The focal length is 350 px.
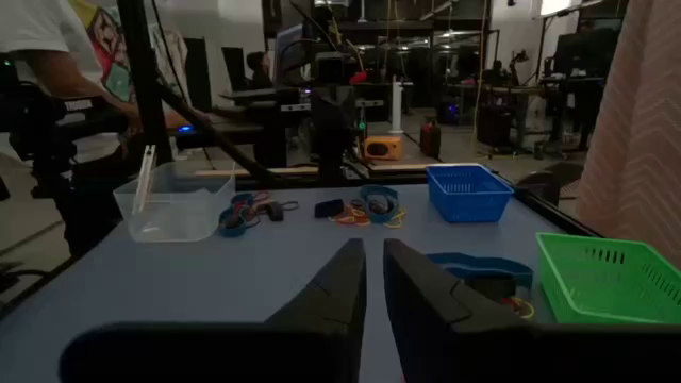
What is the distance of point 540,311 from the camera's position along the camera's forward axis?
0.36 m

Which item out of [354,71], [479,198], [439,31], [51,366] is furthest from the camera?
[439,31]

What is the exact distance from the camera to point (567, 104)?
429.0 centimetres

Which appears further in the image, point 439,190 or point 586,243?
point 439,190

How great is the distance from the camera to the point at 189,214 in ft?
1.71

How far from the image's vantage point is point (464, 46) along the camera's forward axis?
16.710 ft

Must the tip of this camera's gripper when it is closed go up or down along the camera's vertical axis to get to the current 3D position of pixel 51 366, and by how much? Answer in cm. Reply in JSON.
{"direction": "down", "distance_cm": 13.3}

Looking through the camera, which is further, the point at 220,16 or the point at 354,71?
the point at 220,16

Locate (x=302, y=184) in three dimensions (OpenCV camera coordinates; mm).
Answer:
(-88, -19, 755)

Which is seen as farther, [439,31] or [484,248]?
[439,31]

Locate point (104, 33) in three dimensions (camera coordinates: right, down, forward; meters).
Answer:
(-2.299, -1.540, 3.298)

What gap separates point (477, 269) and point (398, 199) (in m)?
0.28

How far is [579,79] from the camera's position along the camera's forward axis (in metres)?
4.07

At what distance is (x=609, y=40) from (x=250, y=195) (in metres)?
4.84

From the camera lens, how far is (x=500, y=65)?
488.6 centimetres

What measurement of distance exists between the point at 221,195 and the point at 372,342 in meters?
0.38

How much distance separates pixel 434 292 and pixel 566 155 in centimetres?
503.8

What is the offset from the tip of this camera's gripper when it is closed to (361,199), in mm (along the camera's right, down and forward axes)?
(24, -7, 560)

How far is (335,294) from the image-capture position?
6.9 cm

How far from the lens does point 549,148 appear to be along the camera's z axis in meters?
4.45

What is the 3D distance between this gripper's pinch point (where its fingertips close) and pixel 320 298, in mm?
45

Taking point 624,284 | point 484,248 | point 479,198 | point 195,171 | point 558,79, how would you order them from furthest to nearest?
1. point 558,79
2. point 195,171
3. point 479,198
4. point 484,248
5. point 624,284

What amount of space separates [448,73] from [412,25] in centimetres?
92.8

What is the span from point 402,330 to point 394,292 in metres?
0.01

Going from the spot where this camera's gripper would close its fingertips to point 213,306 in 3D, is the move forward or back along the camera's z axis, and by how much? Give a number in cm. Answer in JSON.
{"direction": "forward", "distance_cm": 26.7}

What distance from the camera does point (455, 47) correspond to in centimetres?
513.1

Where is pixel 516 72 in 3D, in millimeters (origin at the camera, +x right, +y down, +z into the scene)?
(2438, -1695, 4836)
